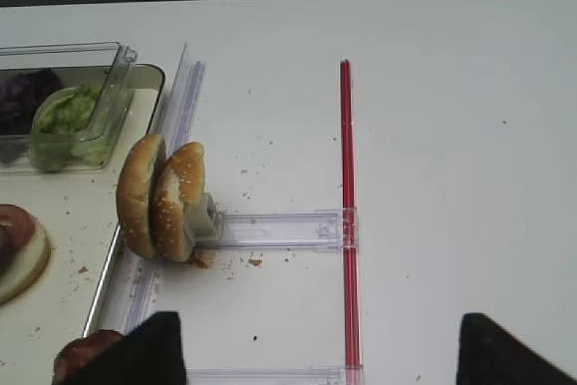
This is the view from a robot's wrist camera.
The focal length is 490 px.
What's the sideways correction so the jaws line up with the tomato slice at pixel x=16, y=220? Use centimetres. 24.6 centimeters to the left
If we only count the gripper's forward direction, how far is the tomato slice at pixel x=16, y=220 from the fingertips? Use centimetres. roughly 27.1 centimeters
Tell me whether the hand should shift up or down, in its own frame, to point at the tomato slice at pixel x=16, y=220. down
